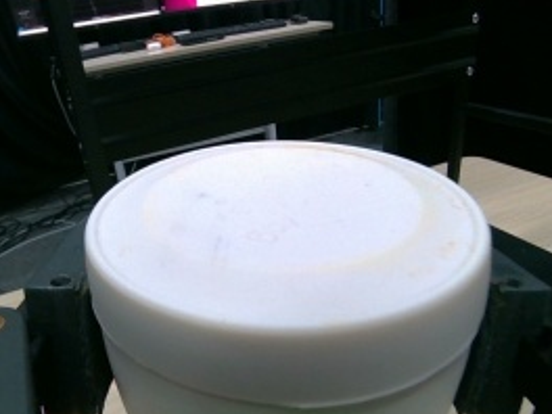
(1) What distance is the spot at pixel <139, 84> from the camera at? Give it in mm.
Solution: 306 millimeters
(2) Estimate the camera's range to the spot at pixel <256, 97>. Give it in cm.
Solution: 35.6 centimeters
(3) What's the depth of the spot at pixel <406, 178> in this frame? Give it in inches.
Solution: 3.2 inches
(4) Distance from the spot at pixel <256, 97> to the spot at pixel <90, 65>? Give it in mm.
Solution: 1230 millimeters
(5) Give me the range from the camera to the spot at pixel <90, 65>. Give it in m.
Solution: 1.385 meters
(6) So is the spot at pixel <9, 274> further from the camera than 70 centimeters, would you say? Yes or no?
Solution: yes
